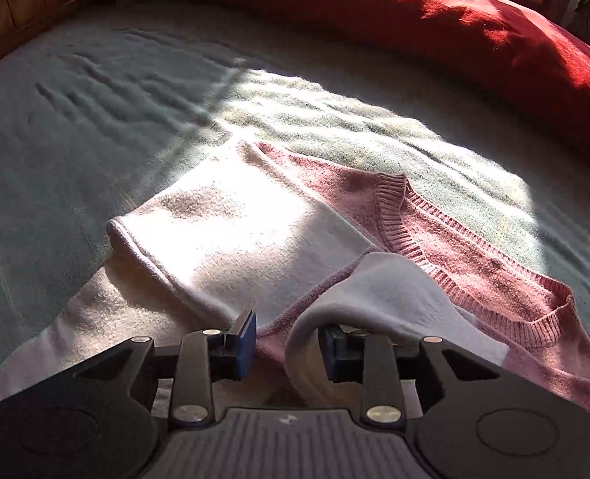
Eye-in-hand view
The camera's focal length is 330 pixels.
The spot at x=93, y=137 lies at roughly 32.4 cm from the camera.
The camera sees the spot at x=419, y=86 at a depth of 41.6 cm.
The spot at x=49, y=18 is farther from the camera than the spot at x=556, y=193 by 33.5 cm.
